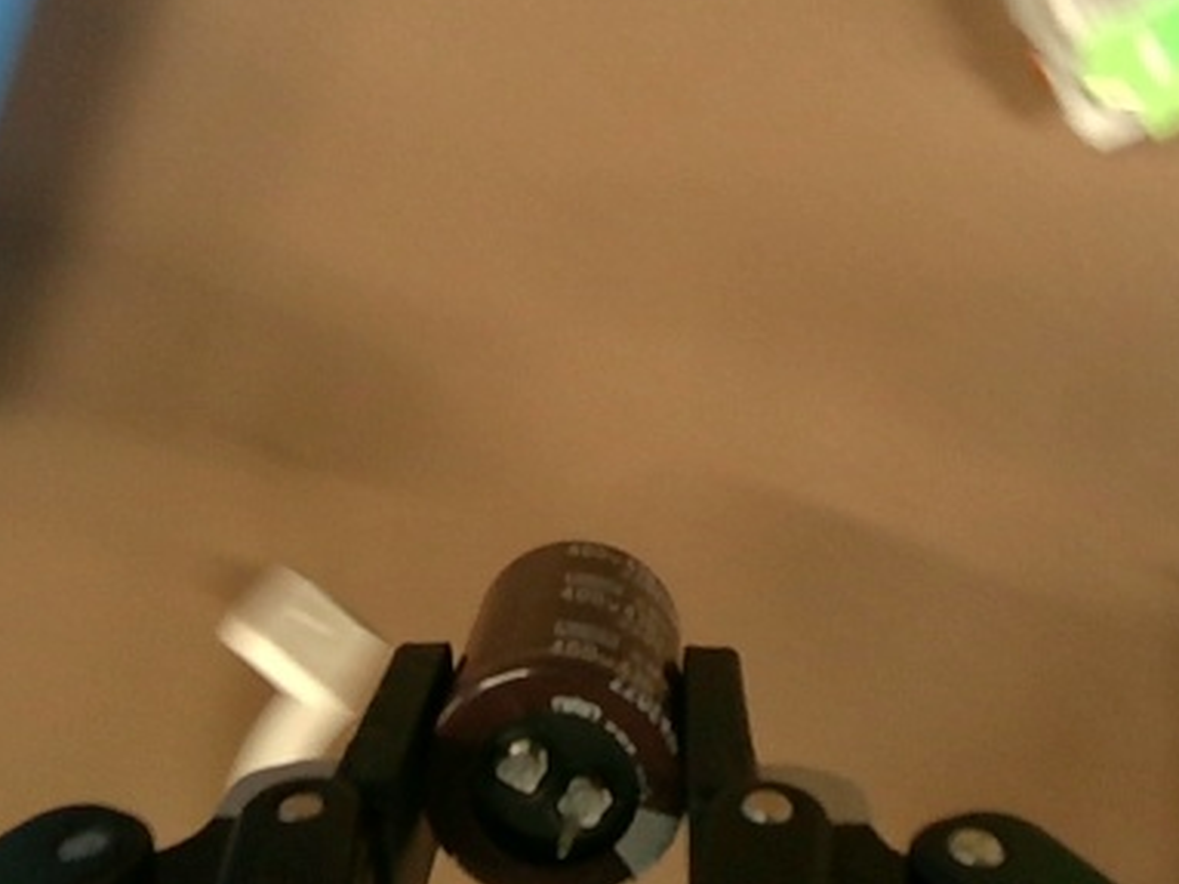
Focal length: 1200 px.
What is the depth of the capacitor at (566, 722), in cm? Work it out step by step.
Real size: about 2.8 cm
Opposite edges: (435, 722), (675, 722)
Size in the image = 675 - 435 = 240 px
Distance from the camera = focal length * real size / size in the image = 1200 * 2.8 / 240 = 14.0 cm
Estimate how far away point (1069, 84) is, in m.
0.203
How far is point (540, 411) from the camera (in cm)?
24.8
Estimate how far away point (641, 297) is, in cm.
24.1
